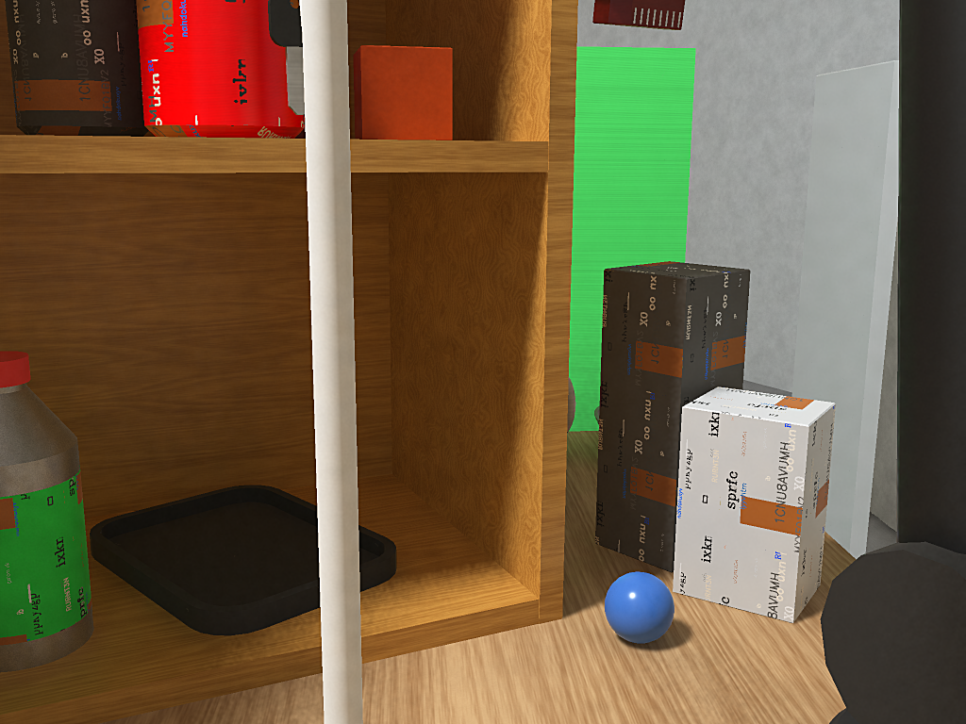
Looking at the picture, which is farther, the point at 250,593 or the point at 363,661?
the point at 250,593

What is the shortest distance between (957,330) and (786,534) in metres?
0.256

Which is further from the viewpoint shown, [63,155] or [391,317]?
[391,317]

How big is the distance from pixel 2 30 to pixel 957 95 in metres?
0.562

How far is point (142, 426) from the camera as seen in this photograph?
703 mm

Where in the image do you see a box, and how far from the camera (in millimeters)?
[646, 387], 642 millimeters

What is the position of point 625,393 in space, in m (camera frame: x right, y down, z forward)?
(0.097, 0.021, 0.656)

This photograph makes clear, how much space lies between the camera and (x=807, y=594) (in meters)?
0.603

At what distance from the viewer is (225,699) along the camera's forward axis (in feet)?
1.630

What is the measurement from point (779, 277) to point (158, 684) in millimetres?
4168

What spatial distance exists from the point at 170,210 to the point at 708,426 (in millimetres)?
398

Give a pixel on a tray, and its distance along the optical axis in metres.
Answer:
(229, 557), 0.624 metres

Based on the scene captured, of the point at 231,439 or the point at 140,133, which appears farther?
the point at 231,439

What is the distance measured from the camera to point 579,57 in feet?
3.496

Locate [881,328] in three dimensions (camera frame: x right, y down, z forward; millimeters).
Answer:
(946, -80, 2296)

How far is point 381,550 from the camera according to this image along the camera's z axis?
2.042 ft

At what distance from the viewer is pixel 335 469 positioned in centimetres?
21.4

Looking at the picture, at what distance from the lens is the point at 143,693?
48.2 cm

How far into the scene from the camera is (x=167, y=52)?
1.499 feet
